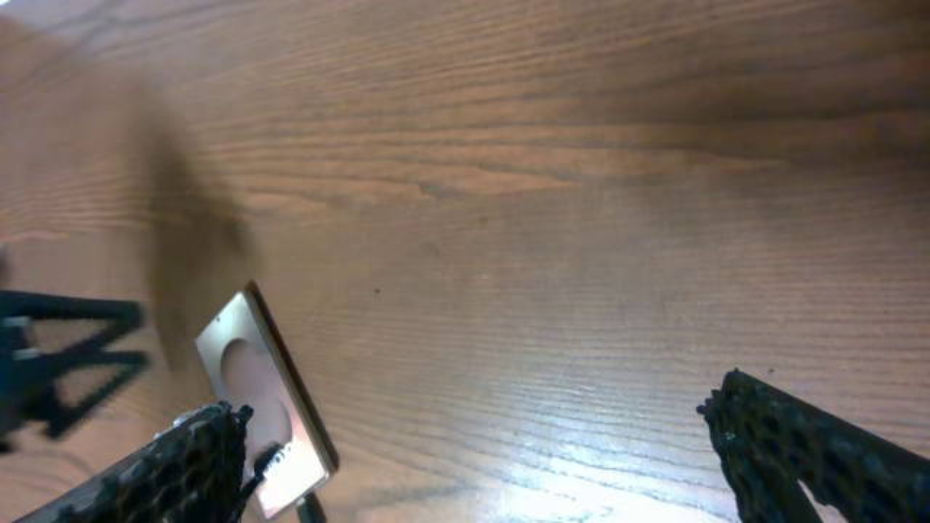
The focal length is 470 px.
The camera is 270mm above the tabletop.
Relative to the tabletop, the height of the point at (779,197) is 0mm.
